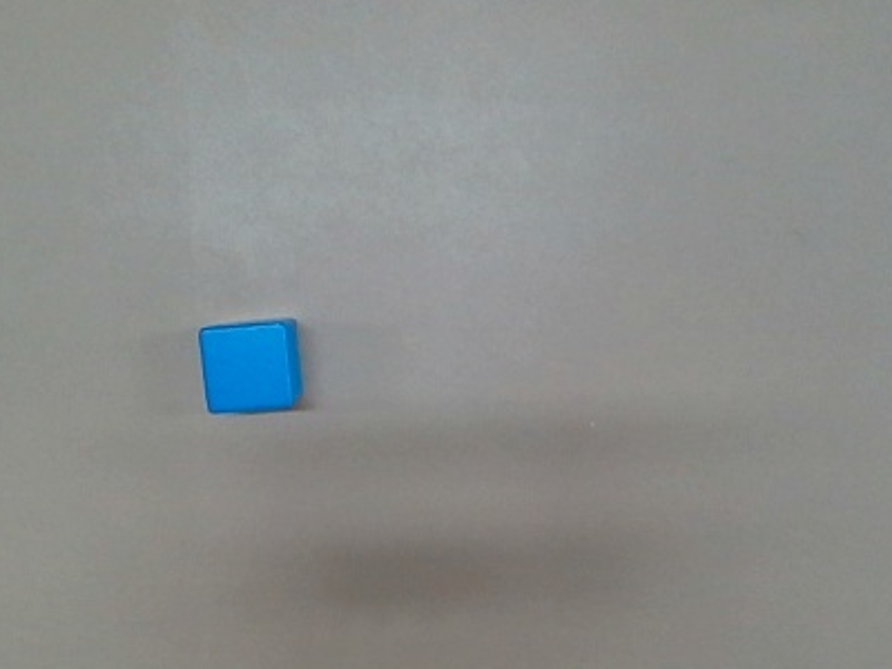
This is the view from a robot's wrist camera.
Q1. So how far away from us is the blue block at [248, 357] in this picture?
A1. 48.9 cm.

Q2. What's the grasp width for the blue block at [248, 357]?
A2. 5.5 cm.

